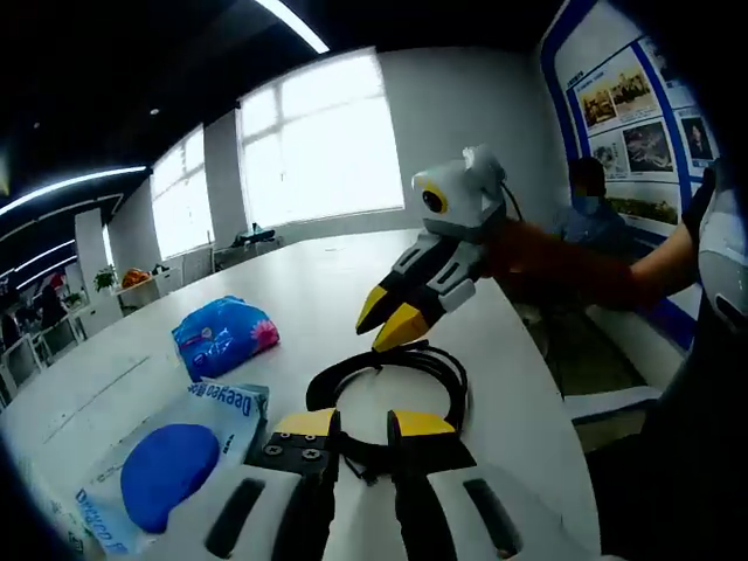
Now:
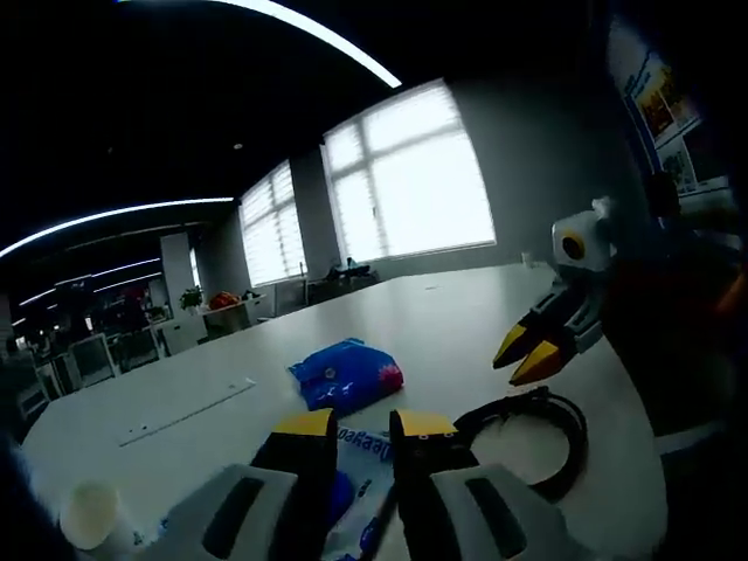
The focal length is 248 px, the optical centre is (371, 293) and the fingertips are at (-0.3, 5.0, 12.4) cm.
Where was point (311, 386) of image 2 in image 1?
[190, 347]
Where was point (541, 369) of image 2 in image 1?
[404, 334]
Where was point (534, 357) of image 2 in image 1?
[394, 321]
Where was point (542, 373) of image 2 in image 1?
[406, 338]
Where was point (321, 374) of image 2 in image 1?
[198, 334]
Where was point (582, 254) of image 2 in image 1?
[445, 206]
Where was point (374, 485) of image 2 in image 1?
[236, 439]
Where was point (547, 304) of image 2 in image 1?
[411, 262]
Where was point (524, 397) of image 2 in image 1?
[396, 351]
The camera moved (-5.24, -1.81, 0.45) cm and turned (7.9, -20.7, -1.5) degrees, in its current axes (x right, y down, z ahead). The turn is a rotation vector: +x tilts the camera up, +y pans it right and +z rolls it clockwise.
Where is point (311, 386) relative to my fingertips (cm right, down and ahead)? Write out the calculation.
In image 1: (190, 347)
Lens distortion: noticeable, but triangulation still works here
Corrected for the turn = (190, 347) rotated by (-7.9, 20.7, 1.5) degrees = (297, 369)
Shift in y = 369 - 386 = -17 px
Pixels from centre = 369 - 293 = 76 px
Depth = (focal length * move down - pixels from centre * move ahead) / shift = (248 * (-1.81) - 76 * 0.45) / (-17) = (-448.88 - 34.2) / (-17) = -483.08 / (-17) = 28.4 cm
Right of the camera: about -7.4 cm
Down from the camera: about 11.4 cm
From the fingertips = (right, down, depth) - fingertips = (-7.4, 11.4, 28.4) - (-0.3, 5.0, 12.4) = (-7.1, 6.4, 16.0) cm
If I closed now, would that point be between the fingertips? no
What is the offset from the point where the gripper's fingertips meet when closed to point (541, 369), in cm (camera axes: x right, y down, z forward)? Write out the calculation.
In image 1: (404, 334)
Lens distortion: too large to triangulate
Depth: about 16.9 cm
Right of the camera: about 14.7 cm
Down from the camera: about 6.6 cm
From the fingertips = (right, down, depth) - fingertips = (14.7, 6.6, 16.9) - (-0.3, 5.0, 12.4) = (15.0, 1.6, 4.5) cm
If I closed now, would that point be between the fingertips? no
